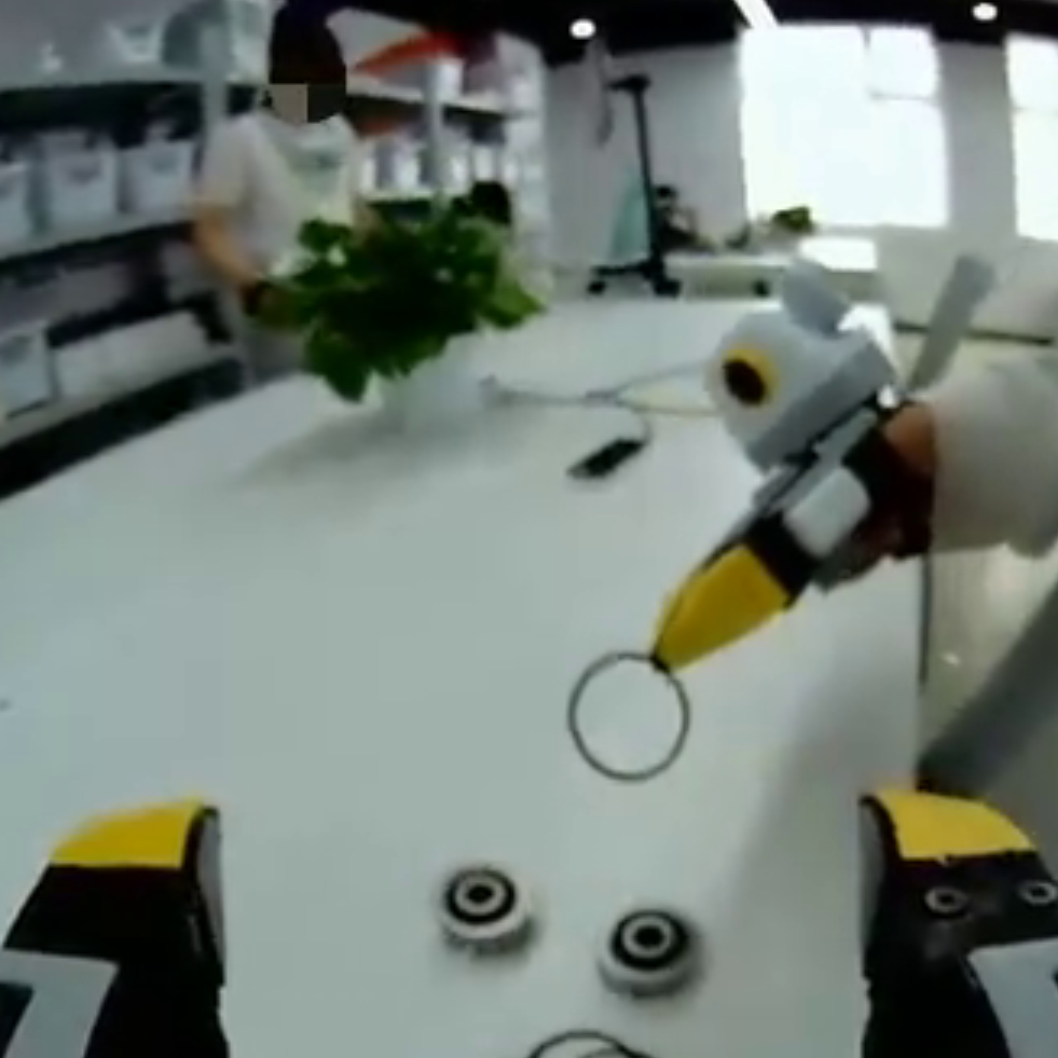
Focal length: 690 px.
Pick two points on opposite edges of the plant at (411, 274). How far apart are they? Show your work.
True span ≈ 28.6 cm
Opposite edges: (297, 329), (499, 234)
Span in the image = √((499 - 297)² + (329 - 234)²) = 223 px
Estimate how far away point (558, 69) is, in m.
4.809
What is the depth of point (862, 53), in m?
4.016
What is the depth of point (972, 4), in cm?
329.7
